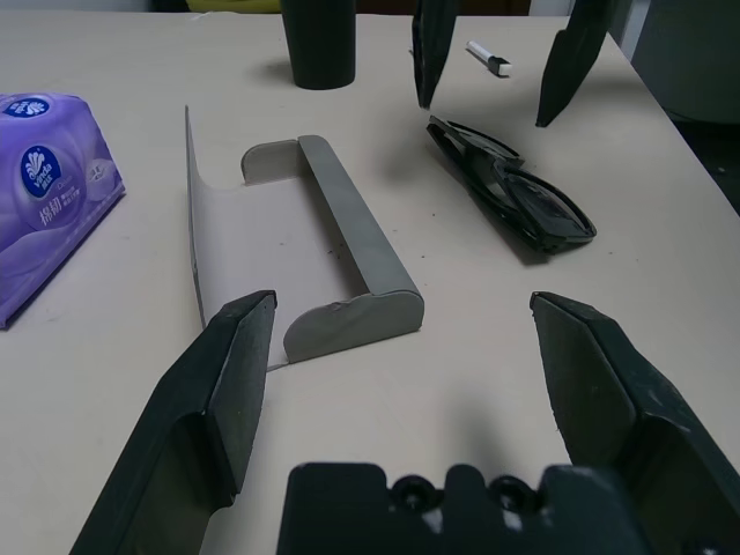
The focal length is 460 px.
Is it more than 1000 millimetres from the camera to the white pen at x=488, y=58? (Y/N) N
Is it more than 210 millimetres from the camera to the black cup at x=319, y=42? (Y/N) Y
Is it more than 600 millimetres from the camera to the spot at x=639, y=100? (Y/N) N
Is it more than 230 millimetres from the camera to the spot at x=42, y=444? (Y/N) N
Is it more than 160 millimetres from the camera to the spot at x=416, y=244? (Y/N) Y
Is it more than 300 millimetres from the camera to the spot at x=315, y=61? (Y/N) Y
